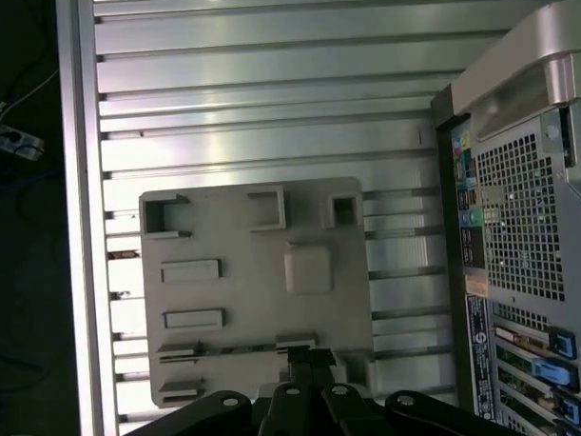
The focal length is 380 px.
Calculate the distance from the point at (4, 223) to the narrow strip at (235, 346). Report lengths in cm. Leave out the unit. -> 116.8
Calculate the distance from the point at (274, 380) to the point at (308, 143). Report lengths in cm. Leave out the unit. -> 23.1
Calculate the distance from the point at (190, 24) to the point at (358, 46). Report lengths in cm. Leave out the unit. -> 17.3
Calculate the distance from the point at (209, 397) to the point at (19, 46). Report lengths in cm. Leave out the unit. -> 151.0
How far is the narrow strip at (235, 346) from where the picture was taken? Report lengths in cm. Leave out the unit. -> 35.9
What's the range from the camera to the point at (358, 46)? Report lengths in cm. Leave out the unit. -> 38.5
